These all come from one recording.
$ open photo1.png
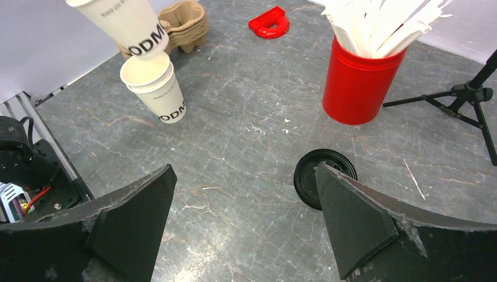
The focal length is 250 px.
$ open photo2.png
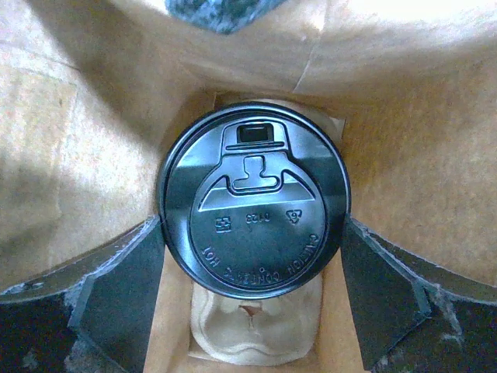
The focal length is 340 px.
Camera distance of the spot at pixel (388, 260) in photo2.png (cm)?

9.3 cm

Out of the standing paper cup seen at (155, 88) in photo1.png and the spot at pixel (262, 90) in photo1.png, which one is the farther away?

the spot at pixel (262, 90) in photo1.png

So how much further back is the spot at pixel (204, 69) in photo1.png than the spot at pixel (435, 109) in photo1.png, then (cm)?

14.0 cm

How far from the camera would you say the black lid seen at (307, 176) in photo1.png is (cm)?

39.7 cm

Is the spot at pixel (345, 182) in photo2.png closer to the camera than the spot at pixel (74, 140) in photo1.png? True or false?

true

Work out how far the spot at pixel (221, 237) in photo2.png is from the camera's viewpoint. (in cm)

13.0 cm

